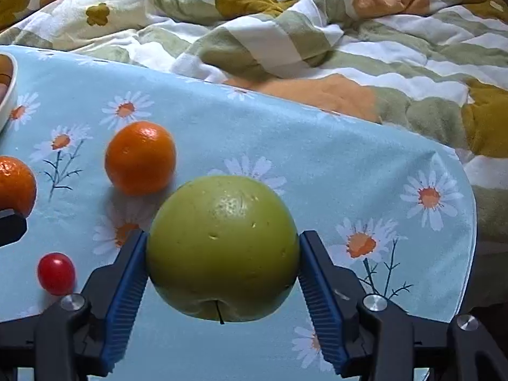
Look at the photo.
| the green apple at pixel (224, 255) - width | 49 mm |
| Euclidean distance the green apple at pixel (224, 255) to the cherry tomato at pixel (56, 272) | 177 mm |
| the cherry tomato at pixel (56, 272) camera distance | 210 mm |
